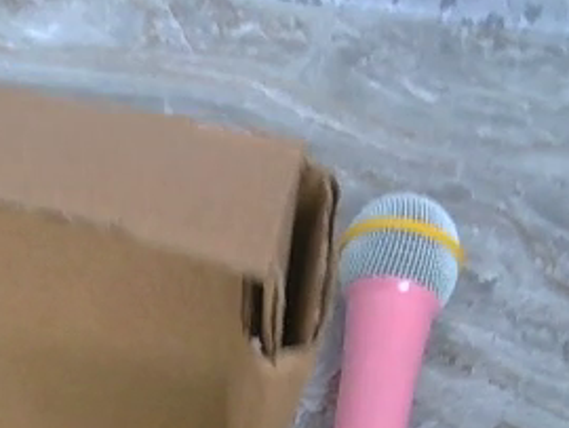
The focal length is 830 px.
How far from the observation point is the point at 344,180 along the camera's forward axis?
434mm

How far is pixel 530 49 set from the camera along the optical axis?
0.528 meters

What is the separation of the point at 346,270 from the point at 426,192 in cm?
9.7

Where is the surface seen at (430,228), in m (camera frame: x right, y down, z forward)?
(0.059, 0.007, 0.356)

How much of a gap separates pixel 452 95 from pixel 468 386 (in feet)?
0.603

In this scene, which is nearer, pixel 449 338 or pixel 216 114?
pixel 449 338

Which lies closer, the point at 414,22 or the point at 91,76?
the point at 91,76

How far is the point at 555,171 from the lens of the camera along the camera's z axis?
46.7cm

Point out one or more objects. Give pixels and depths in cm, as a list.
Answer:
- pink microphone (380, 422): 31.7 cm

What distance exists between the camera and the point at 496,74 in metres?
0.508

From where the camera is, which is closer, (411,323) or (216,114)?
(411,323)

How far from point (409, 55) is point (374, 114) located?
0.056 meters

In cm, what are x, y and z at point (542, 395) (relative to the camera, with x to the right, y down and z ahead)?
(11.1, 8.0, 37.6)

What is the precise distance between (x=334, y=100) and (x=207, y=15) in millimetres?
92

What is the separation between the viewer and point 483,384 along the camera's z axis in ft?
1.226

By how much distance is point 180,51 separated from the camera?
0.470m

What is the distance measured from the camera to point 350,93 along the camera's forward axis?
18.70 inches

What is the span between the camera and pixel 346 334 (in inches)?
13.78
